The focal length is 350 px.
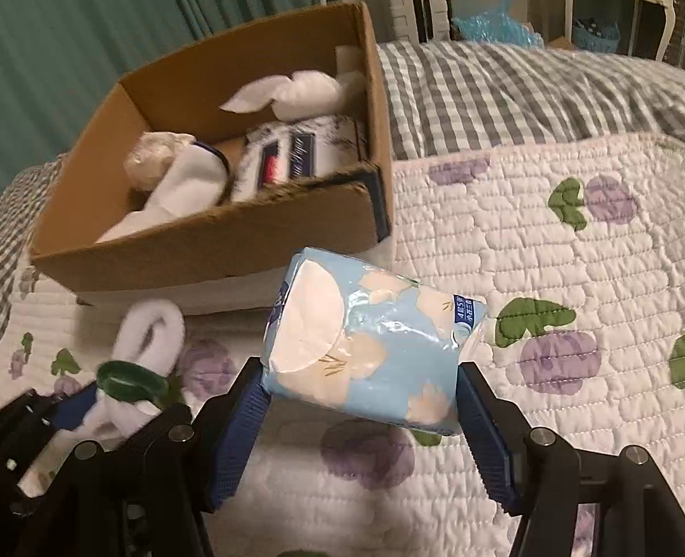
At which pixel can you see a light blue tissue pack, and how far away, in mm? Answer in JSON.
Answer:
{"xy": [369, 348], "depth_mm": 103}

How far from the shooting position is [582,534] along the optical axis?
104mm

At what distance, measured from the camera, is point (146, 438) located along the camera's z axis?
0.07 m

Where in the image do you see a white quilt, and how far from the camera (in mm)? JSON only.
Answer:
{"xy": [561, 246], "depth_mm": 189}

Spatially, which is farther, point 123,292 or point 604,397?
point 123,292

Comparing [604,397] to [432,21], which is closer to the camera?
[604,397]

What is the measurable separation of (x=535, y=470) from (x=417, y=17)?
171.4cm

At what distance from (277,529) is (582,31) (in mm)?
2062

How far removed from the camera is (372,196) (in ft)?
0.42

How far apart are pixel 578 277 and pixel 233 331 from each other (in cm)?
22.1

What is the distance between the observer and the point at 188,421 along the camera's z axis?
0.253 ft

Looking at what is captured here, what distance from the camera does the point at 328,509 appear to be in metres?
0.15

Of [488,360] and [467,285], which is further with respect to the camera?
[467,285]

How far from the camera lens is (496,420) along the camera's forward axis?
0.08 meters

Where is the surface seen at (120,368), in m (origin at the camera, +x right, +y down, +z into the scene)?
(-0.110, 0.044, 0.144)

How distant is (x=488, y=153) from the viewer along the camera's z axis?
0.24 metres

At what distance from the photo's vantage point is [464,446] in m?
0.15

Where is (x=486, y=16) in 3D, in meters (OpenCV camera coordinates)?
(0.555, -1.044, 1.008)

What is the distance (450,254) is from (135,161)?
242mm
